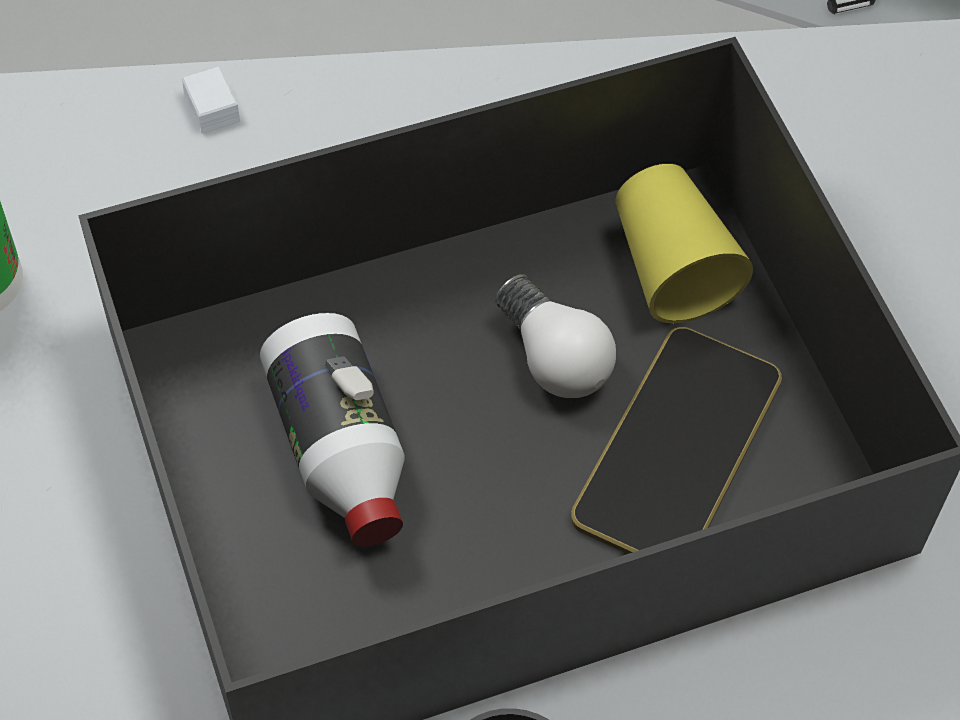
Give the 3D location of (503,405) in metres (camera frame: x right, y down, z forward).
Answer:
(0.014, 0.027, 1.149)

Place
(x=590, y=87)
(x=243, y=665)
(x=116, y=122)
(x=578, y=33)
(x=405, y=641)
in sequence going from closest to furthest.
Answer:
1. (x=405, y=641)
2. (x=243, y=665)
3. (x=590, y=87)
4. (x=116, y=122)
5. (x=578, y=33)

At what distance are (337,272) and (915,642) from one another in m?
0.412

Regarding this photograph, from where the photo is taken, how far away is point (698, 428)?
1133 millimetres

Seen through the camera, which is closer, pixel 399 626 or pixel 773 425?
pixel 399 626

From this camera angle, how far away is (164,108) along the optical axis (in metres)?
1.269

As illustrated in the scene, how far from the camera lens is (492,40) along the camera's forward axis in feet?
7.502

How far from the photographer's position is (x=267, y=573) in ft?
3.572

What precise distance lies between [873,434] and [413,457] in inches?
10.50

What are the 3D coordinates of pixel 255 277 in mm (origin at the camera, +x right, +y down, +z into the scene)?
(-137, -50, 1175)

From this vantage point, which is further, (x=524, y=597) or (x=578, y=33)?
(x=578, y=33)

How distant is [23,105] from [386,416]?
36.3cm

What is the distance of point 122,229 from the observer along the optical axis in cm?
109.2

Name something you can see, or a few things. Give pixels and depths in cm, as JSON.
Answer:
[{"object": "USB stick", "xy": [349, 378], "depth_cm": 107.5}, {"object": "block", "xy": [210, 99], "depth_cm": 124.9}]

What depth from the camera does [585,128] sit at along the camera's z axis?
1.167m

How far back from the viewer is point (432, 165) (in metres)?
1.144

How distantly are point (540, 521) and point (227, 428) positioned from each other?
0.634 ft

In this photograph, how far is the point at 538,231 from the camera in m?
1.217
